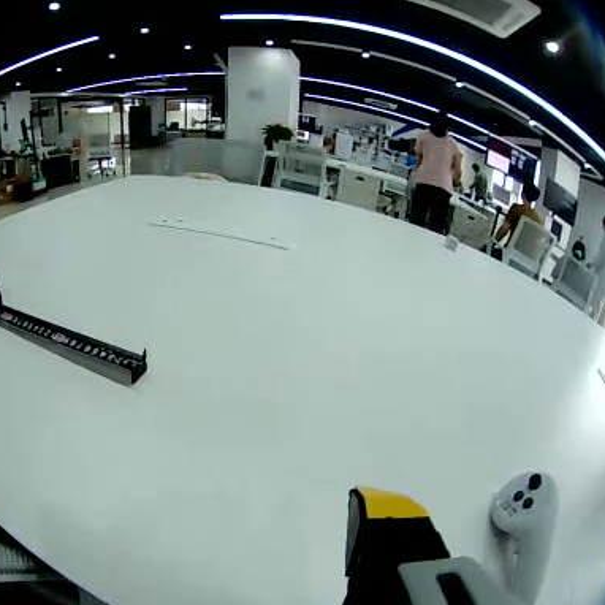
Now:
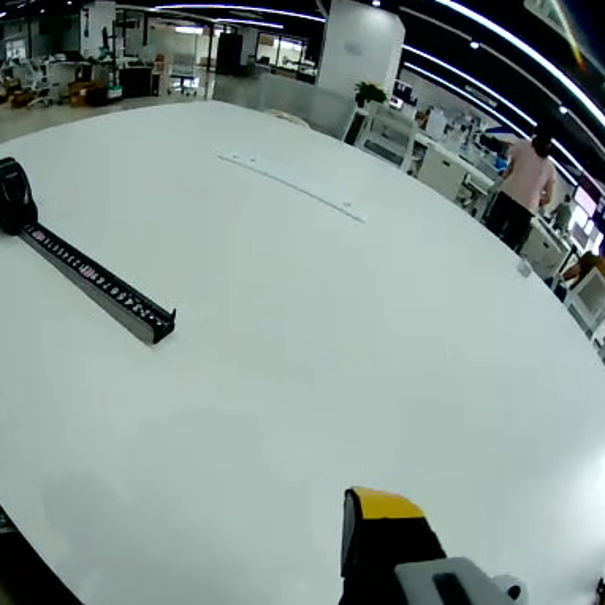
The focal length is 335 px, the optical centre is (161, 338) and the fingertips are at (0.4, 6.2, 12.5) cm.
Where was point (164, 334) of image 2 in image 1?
[140, 374]
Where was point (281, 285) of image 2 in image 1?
[232, 317]
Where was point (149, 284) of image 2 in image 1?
[115, 339]
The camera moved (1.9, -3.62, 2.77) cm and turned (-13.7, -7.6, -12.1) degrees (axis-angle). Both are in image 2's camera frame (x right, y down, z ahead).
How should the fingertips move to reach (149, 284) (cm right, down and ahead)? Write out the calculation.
Match in image 1: (115, 339)
Lens distortion: small
With the camera's turn undone = (115, 339) rotated by (13.7, 7.6, 12.1) degrees = (168, 253)
Parallax in y = 253 - 284 = -31 px
Pixels from centre = 253 - 338 = -85 px
Depth = (focal length · move down - pixels from centre · move ahead) / parallax = (335 · (-3.62) - (-85) · 2.77) / (-31) = (-1212.7 - (-235.45)) / (-31) = -977.25 / (-31) = 31.5 cm
Right of the camera = (x - centre x) · depth / focal length = (149 - 161) · 31.5 / 335 = -1.1 cm
Down from the camera = (y - centre y) · depth / focal length = (284 - 338) · 31.5 / 335 = -5.1 cm
From the fingertips = (right, down, depth) - fingertips = (-1.1, -5.1, 31.5) - (0.4, 6.2, 12.5) = (-1.5, -11.3, 19.0) cm
If I closed now, would that point be between the fingertips? no
